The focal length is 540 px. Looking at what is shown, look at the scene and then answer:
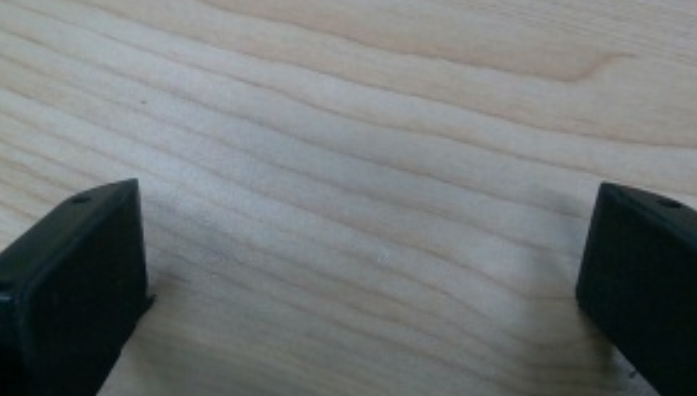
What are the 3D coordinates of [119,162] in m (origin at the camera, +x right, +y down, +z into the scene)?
(-0.049, -0.008, 0.111)

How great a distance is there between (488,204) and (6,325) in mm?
87

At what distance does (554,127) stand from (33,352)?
10.8cm

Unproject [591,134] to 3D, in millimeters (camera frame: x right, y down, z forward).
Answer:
(53, -14, 121)

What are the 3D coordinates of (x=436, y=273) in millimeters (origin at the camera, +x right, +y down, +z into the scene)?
(17, 14, 104)

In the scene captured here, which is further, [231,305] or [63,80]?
[63,80]

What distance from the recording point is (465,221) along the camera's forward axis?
0.110m

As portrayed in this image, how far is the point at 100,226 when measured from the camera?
0.072 meters

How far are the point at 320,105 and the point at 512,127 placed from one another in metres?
0.043

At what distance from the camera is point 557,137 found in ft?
0.393

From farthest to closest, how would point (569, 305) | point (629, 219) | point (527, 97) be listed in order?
point (527, 97), point (569, 305), point (629, 219)

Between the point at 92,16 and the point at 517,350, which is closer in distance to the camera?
the point at 517,350

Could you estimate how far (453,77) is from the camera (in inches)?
4.95

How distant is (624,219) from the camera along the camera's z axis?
0.273 feet

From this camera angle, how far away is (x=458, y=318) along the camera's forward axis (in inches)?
3.96

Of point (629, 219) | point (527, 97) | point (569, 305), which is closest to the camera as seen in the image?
point (629, 219)

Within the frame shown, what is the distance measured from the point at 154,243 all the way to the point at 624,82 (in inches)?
4.34

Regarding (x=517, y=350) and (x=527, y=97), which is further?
(x=527, y=97)

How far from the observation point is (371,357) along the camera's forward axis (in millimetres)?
96

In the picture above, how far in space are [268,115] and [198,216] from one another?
0.092 feet

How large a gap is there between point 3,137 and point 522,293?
0.370 ft

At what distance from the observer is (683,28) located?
13.7 centimetres

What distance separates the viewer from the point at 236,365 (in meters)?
0.094
